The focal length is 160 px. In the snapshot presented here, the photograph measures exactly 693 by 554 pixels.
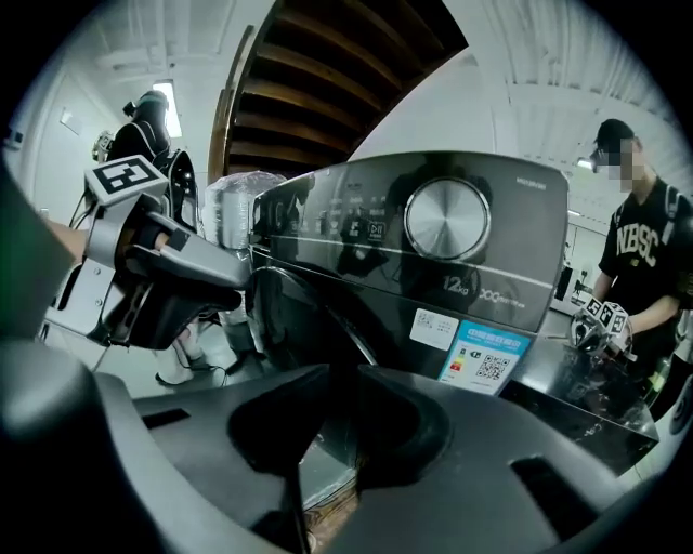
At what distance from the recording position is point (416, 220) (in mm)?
115

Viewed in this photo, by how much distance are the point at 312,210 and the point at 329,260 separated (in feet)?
0.231

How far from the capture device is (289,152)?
4.283 ft

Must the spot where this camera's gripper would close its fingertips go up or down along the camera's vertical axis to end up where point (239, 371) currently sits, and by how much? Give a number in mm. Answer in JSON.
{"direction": "down", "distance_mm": 471}

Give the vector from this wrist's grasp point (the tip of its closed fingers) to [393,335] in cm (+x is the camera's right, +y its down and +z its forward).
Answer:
(5.6, 0.2, 5.4)

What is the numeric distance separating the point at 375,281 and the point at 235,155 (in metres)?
1.740

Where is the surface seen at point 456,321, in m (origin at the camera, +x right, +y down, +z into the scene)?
(0.092, 0.033, 0.120)

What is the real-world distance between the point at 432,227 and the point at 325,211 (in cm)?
12.5

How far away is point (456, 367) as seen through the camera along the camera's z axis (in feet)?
0.410

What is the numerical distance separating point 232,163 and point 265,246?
63.60 inches

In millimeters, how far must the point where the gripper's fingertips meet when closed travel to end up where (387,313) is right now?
76

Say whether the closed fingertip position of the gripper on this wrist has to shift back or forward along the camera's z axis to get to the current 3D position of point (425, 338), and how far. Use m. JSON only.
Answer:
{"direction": "forward", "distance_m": 0.033}

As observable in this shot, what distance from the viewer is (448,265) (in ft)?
0.385

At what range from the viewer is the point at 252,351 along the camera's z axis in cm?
90.1

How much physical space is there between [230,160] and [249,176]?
91.4 cm

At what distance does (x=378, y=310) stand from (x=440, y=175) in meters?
0.134

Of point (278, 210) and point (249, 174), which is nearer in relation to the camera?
point (278, 210)

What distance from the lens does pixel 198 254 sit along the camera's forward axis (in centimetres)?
9.7

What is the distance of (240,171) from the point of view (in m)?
1.239

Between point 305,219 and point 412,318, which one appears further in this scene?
point 305,219

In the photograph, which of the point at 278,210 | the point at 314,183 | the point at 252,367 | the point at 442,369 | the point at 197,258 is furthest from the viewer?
the point at 252,367

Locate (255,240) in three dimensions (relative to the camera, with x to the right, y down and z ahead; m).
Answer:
(-0.230, -0.106, 0.375)

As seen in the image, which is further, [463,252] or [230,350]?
[230,350]

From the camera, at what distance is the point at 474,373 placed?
0.374 feet

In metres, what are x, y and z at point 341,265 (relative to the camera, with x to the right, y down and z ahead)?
(-0.005, -0.019, 0.184)

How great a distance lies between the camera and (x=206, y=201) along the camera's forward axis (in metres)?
0.741

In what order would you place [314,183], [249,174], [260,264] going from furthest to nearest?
1. [249,174]
2. [260,264]
3. [314,183]
